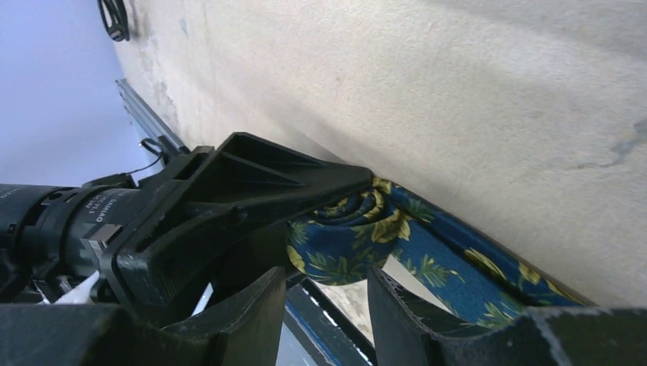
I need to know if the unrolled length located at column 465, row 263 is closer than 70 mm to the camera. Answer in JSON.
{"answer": false}
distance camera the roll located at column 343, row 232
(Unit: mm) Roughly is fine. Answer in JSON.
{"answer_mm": 159}
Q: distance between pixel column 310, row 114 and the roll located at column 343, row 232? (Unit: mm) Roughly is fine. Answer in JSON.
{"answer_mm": 87}
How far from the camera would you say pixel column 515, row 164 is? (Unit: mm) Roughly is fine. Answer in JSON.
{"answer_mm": 124}
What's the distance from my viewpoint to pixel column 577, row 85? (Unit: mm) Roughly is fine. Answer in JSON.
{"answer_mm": 99}
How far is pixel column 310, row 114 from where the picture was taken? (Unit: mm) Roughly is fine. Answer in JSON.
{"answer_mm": 210}
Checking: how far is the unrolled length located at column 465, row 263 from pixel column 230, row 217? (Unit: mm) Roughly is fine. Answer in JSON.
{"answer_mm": 107}
